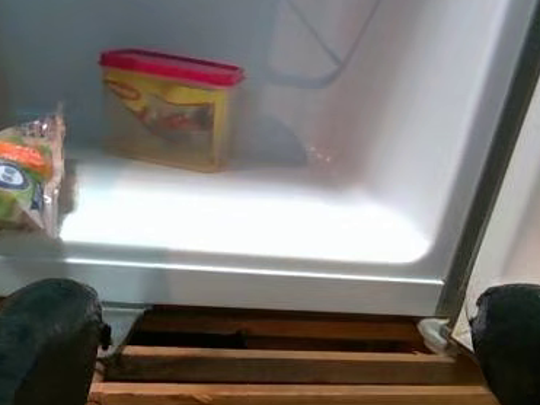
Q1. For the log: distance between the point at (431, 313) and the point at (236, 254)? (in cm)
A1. 11.5 centimeters

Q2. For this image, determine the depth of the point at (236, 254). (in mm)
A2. 301 millimeters

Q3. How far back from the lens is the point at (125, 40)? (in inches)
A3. 17.7 inches

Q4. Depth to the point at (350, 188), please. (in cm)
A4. 40.2 centimeters

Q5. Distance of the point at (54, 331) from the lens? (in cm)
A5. 7.4 centimeters

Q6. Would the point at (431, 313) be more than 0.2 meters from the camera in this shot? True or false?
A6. True

